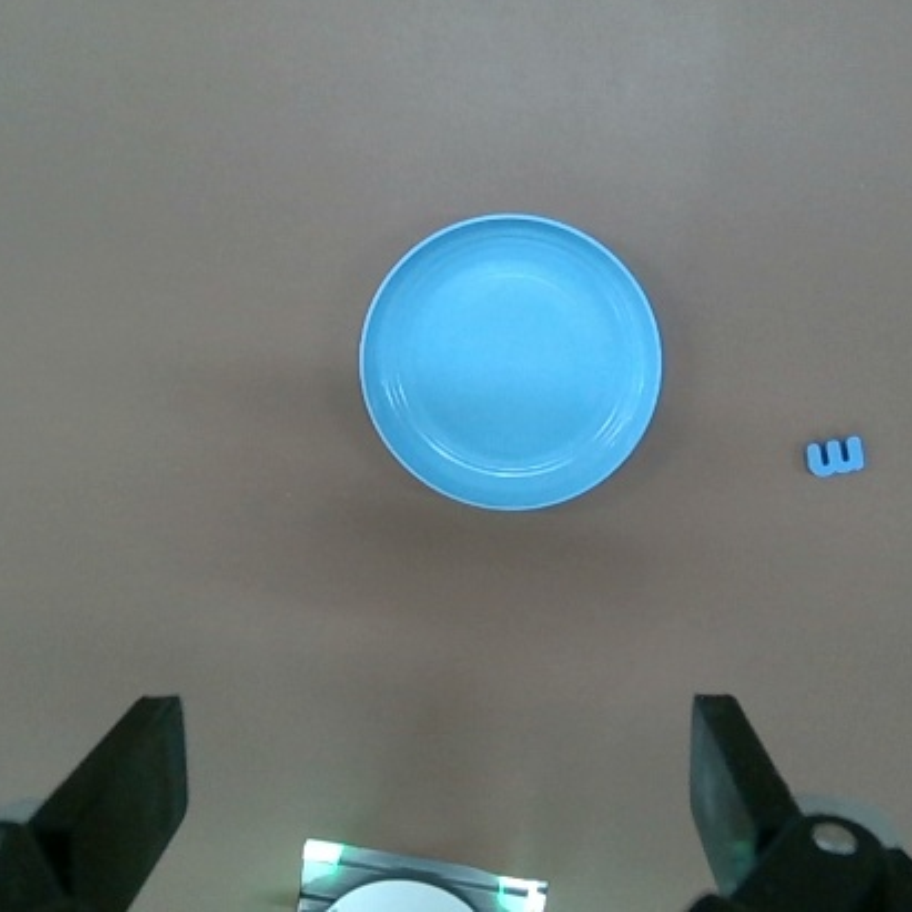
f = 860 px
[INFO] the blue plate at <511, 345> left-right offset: 2 centimetres to the right
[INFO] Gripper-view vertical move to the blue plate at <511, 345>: Up
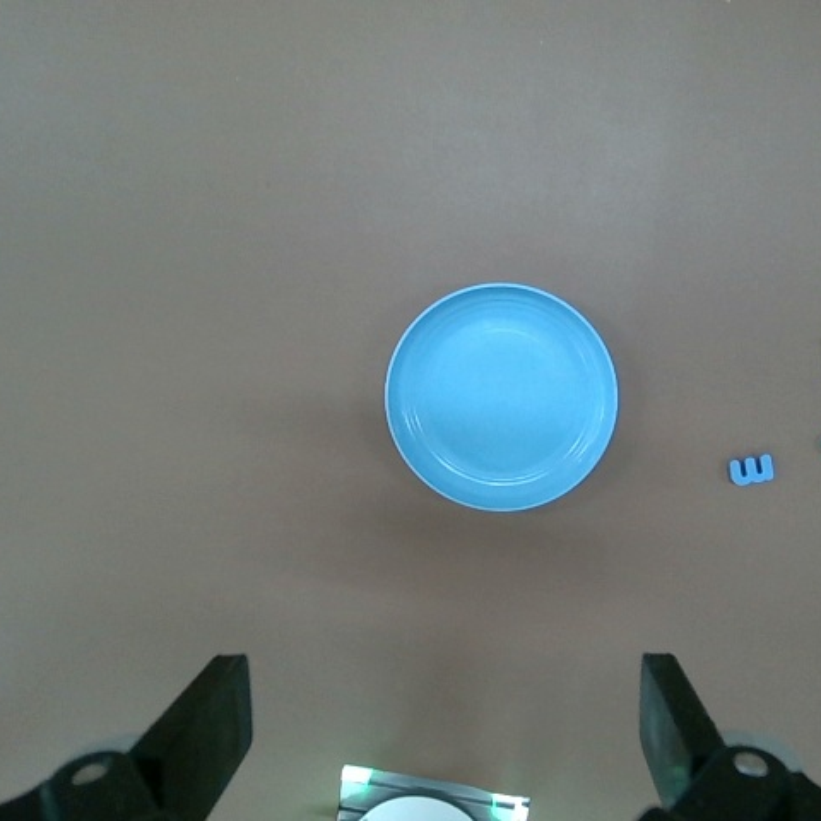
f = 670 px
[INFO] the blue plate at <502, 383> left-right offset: 2 centimetres to the right
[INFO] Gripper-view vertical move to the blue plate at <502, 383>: Up
